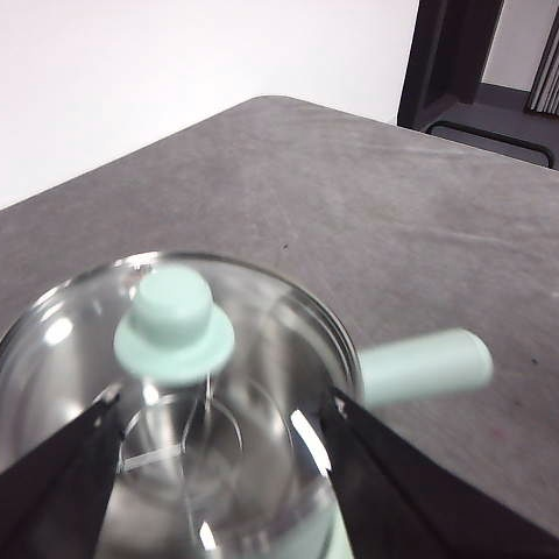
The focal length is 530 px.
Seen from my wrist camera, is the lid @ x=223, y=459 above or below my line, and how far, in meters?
Down 0.106 m

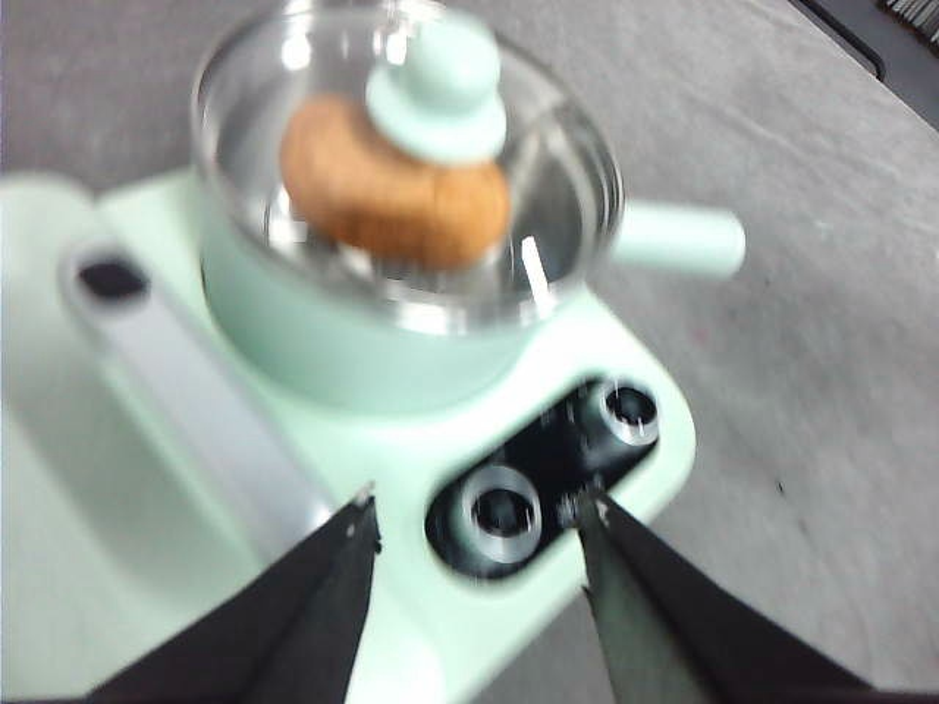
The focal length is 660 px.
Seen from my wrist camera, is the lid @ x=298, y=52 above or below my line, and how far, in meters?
Up 0.089 m

